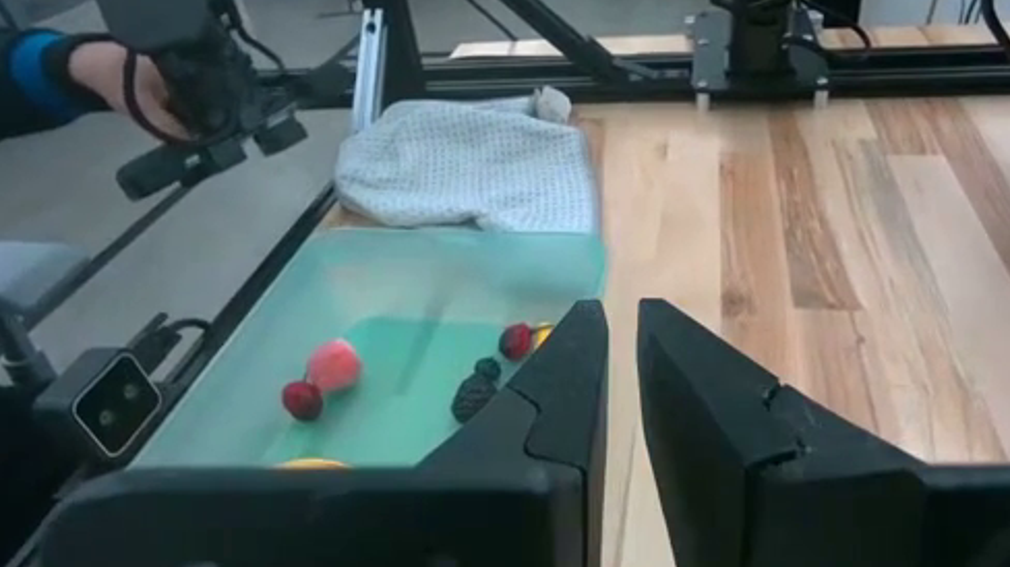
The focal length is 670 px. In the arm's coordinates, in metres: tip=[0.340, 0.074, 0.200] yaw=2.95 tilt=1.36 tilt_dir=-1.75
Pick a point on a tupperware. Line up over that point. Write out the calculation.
Tupperware: pixel (412, 299)
Going straight down, the gripper lands: below the image
Gap right in the image ~ -0.120 m
Gap up in the image ~ 0.256 m
Image right, in the arm's axes = (cos(yaw), sin(yaw)) = (cos(2.95), sin(2.95)) = (-0.982, 0.190)
Image up, in the arm's axes = (-sin(yaw), cos(yaw)) = (-0.190, -0.982)
Move = gap right * image right + gap up * image up = -0.120 * (-0.982, 0.190) + 0.256 * (-0.190, -0.982) = (0.069, -0.274) m
Goal = tip + move = (0.340, 0.074) + (0.069, -0.274) = (0.409, -0.200) m
Distance to move = sqrt(0.069**2 + (-0.274)**2) = 0.283 m
Lined up before the move (within 0.02 m)? 0.283 >= 0.02, so no
